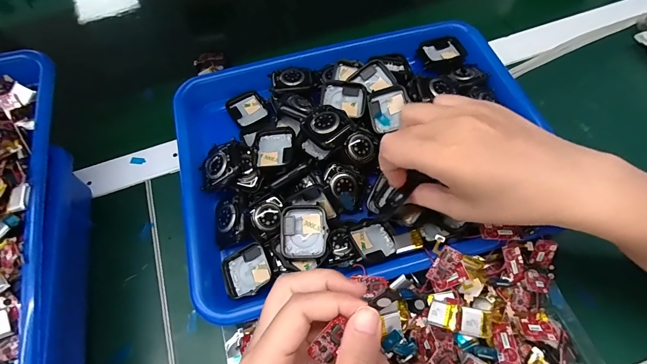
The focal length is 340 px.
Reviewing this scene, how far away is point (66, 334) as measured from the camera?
0.782ft

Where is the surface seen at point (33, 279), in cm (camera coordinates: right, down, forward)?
(-19.3, 6.5, 22.1)

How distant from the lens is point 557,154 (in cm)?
20.8

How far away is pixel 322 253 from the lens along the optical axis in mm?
263

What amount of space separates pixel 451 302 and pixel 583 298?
0.370 feet

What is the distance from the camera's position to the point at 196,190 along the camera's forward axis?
0.294m

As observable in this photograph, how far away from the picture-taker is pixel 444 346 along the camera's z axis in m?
0.243

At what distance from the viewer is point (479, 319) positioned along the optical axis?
24.7 cm

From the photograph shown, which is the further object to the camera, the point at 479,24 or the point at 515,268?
the point at 479,24

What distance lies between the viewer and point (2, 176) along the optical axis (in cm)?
24.2

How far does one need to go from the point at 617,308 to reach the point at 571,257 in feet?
0.147

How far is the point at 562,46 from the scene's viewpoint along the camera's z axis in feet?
1.276

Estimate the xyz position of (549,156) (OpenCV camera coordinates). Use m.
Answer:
(0.134, -0.016, 0.206)

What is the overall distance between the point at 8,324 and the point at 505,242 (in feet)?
1.127

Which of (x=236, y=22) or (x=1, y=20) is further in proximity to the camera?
(x=236, y=22)

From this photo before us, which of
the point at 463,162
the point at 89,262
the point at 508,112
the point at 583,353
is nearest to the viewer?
the point at 463,162

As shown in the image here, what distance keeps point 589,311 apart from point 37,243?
0.412m

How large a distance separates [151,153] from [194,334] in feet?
0.632

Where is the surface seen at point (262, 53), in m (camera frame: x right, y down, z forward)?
(-0.197, -0.413, 1.091)

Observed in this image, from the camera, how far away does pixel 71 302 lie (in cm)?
25.6

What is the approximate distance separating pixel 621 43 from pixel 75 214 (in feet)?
1.888

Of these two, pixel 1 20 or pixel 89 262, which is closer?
pixel 89 262

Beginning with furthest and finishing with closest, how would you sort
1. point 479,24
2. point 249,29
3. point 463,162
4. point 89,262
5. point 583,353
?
point 249,29
point 479,24
point 89,262
point 583,353
point 463,162
